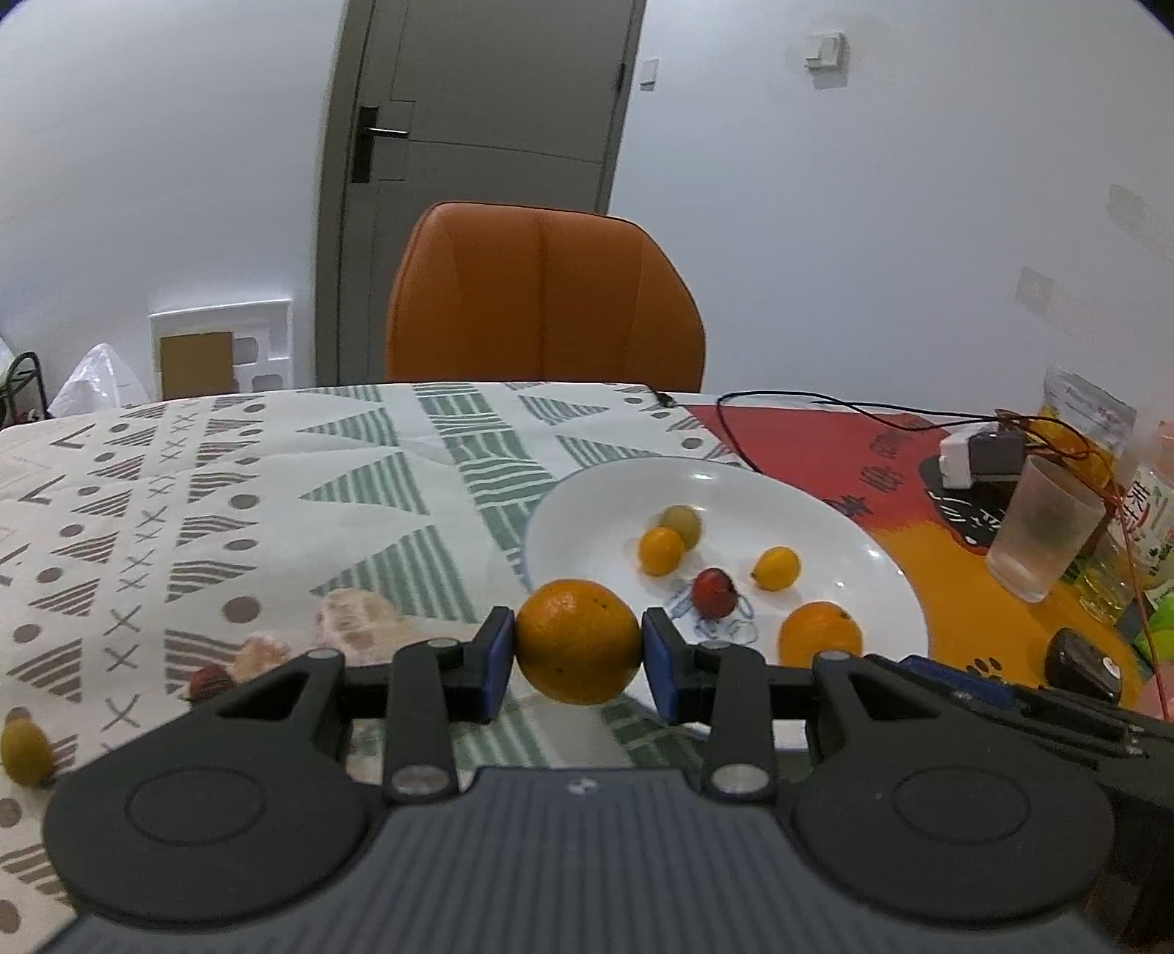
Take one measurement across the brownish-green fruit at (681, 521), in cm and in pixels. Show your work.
Real size ≈ 2.5 cm
Endpoints: (667, 508), (699, 538)
Apparent size = √((699 - 667)² + (538 - 508)²) = 44 px
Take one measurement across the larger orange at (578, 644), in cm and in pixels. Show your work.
Real size ≈ 3.1 cm
Endpoints: (578, 580), (578, 704)
Apparent size = 704 - 580 = 124 px
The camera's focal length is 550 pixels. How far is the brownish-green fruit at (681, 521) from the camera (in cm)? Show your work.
Depth = focal length × real size / apparent size = 550 × 2.5 / 44 = 31.2 cm
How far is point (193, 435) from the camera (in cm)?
33.4
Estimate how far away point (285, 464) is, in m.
0.320
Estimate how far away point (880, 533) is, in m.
0.389
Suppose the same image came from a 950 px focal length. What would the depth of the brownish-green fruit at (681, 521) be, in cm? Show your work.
Depth = focal length × real size / apparent size = 950 × 2.5 / 44 = 54.0 cm
